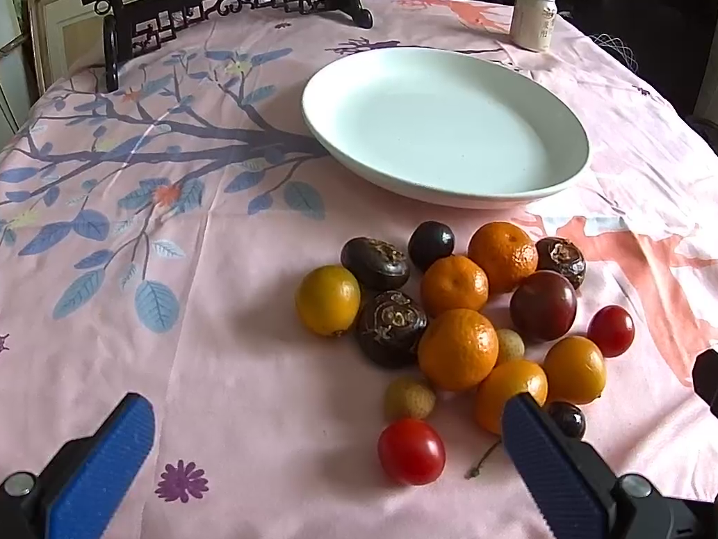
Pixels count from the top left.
### For a two-finger grasp, how wide is the lemon near <327, 298> in mm?
33

### Now find how far the pink cloth near <138, 241> is from the red tomato near <413, 451>. Use mm.
229

### depth of the pink cloth
Use mm.
285

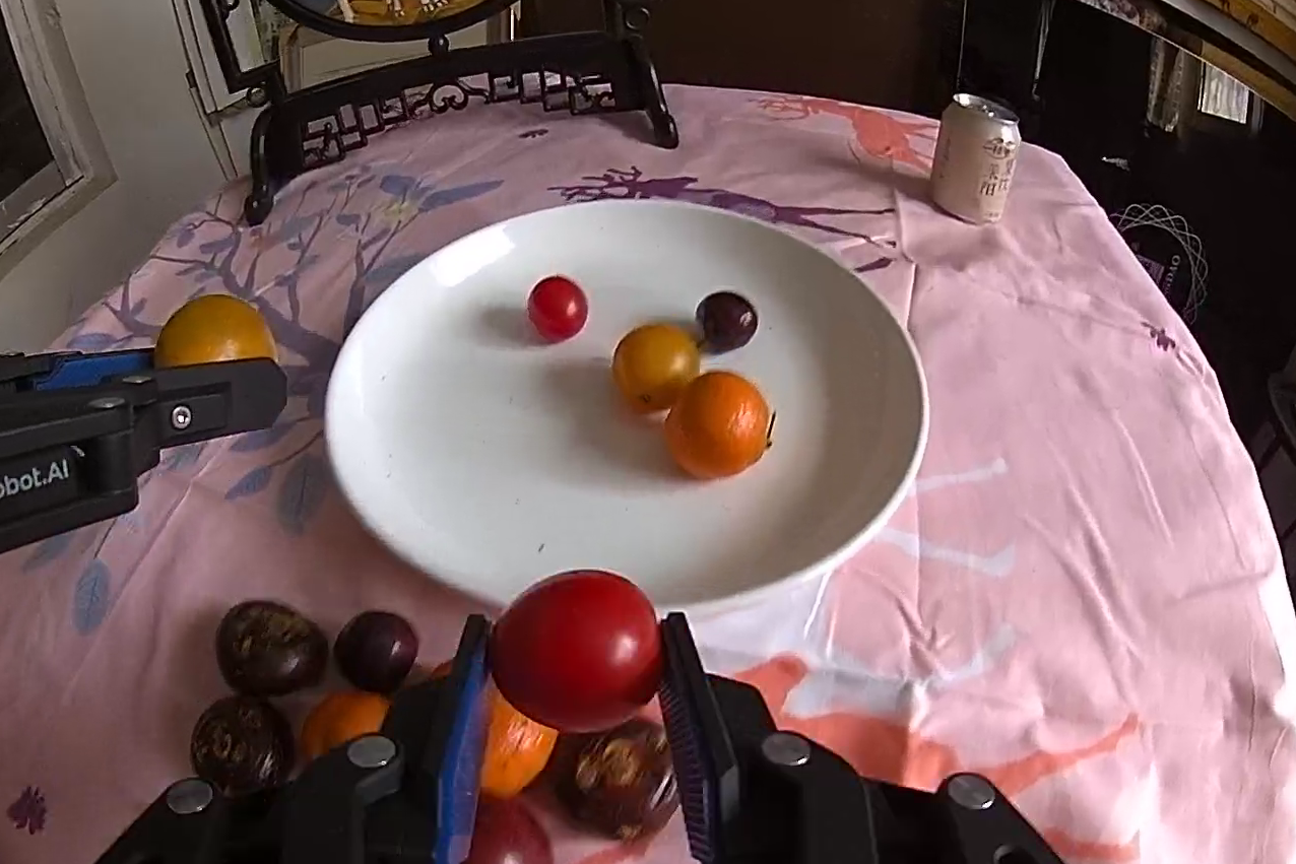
### For a two-finger grasp, how wide is the orange fruit near <716, 428> in mm?
39

### Now find how far the dark cherry near <270, 648> is from the orange fruit near <716, 428>. Use mm.
170

### depth of the orange fruit near <716, 428>
Use mm.
215

